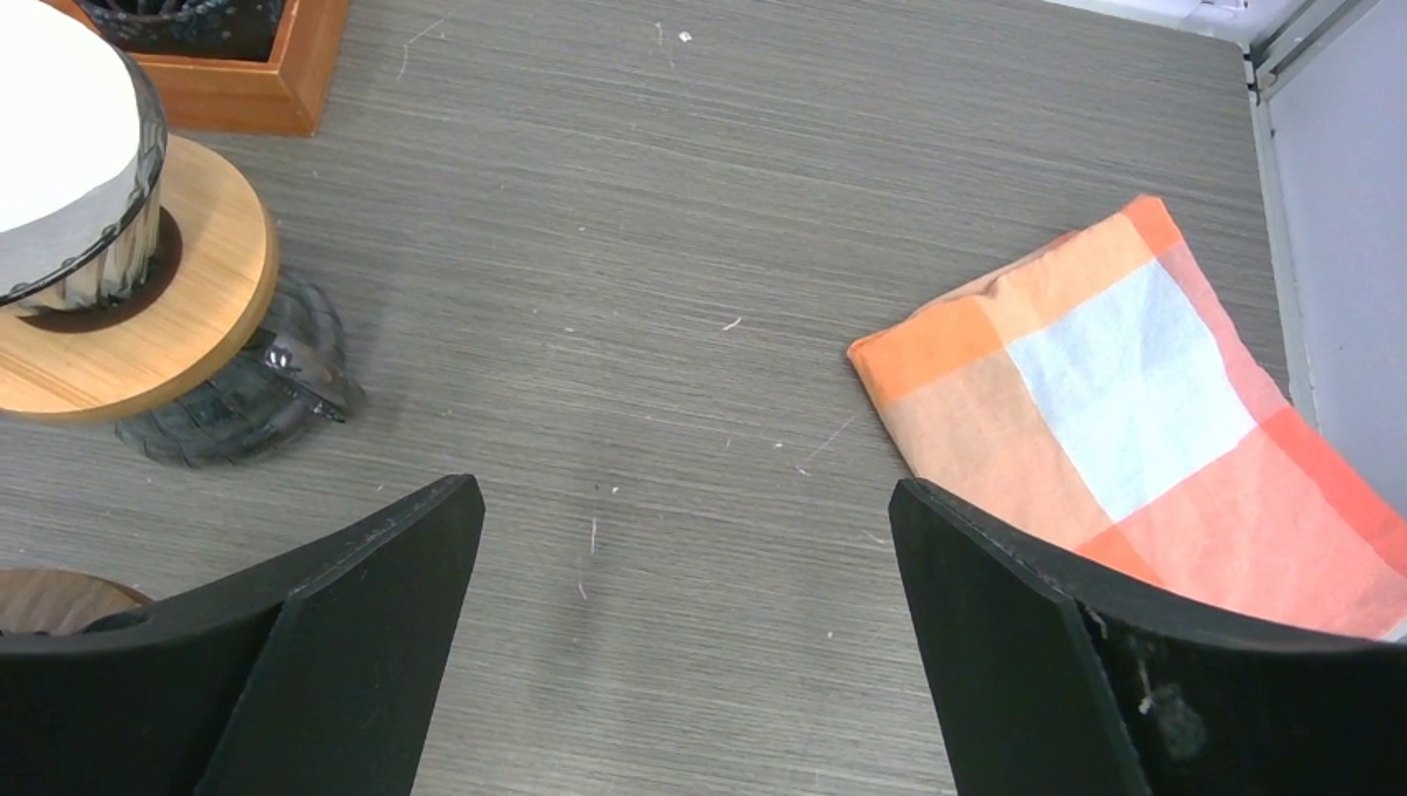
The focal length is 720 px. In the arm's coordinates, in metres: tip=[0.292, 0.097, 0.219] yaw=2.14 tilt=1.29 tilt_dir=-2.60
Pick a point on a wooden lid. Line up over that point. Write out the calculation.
Wooden lid: at (90, 365)
Spot straight below the gripper: (651, 619)
Gap right in the picture ≈ -0.198 m
Gap up in the picture ≈ 0.069 m
Picture right, in the arm's axes = (cos(yaw), sin(yaw)) = (cos(2.14), sin(2.14)) = (-0.539, 0.842)
Picture up, in the arm's axes = (-sin(yaw), cos(yaw)) = (-0.842, -0.539)
Move = gap right × picture right + gap up × picture up = -0.198 × (-0.539, 0.842) + 0.069 × (-0.842, -0.539) = (0.049, -0.204) m
Goal = tip + move = (0.292, 0.097) + (0.049, -0.204) = (0.341, -0.107) m
Length of the move = √(0.049² + (-0.204)²) = 0.210 m
Lined up already (within 0.02 m)? 0.210 ≥ 0.02, so no
